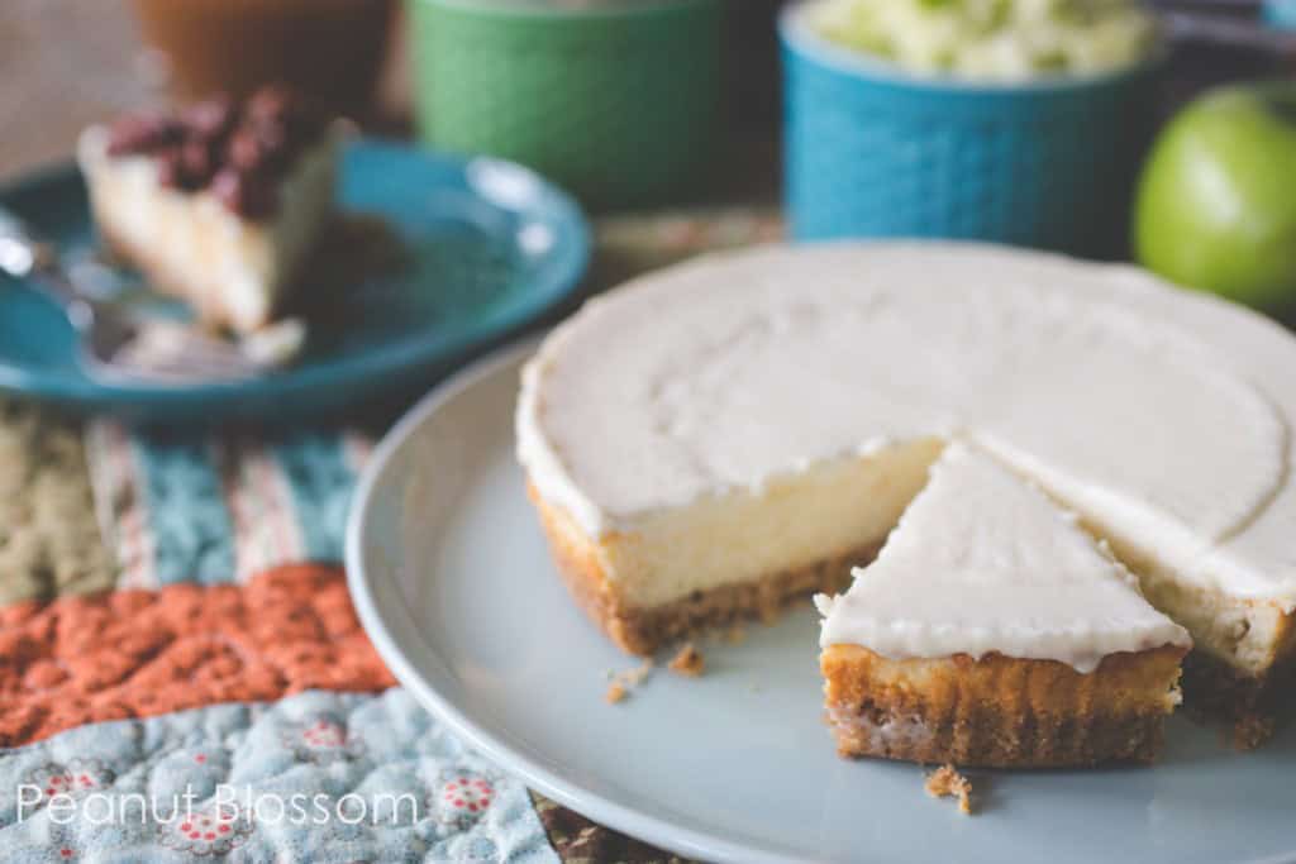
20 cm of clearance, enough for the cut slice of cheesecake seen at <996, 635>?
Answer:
Yes.
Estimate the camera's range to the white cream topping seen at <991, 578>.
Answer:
48.0 cm or so.
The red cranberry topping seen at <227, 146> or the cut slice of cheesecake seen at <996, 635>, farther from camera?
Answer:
the red cranberry topping
